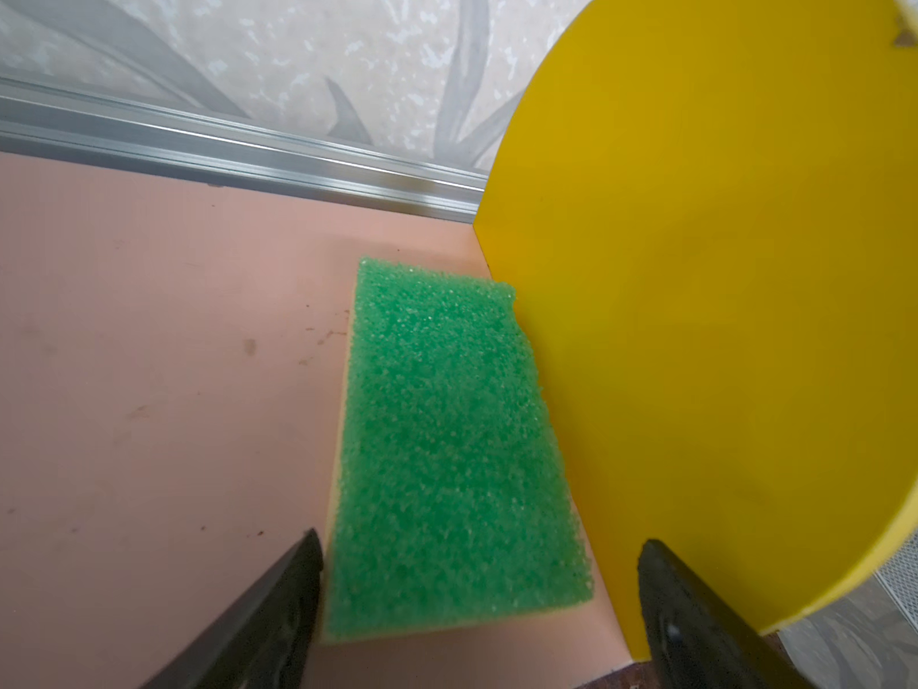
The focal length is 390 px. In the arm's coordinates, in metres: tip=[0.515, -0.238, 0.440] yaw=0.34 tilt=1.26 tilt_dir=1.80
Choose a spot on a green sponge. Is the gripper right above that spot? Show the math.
Green sponge: at (455, 541)
Spot straight below the gripper: (472, 570)
Gap right in the picture ~ -0.004 m
Gap up in the picture ~ 0.006 m
Picture right, in the arm's axes = (cos(yaw), sin(yaw)) = (cos(0.34), sin(0.34)) = (0.943, 0.333)
Picture up, in the arm's axes = (-sin(yaw), cos(yaw)) = (-0.333, 0.943)
Move = gap right * picture right + gap up * picture up = -0.004 * (0.943, 0.333) + 0.006 * (-0.333, 0.943) = (-0.006, 0.004) m
Goal = tip + move = (0.515, -0.238) + (-0.006, 0.004) = (0.509, -0.234) m
Length of the move = sqrt((-0.006)**2 + 0.004**2) = 0.007 m
Lined up (within 0.02 m)? 0.007 < 0.02, so yes
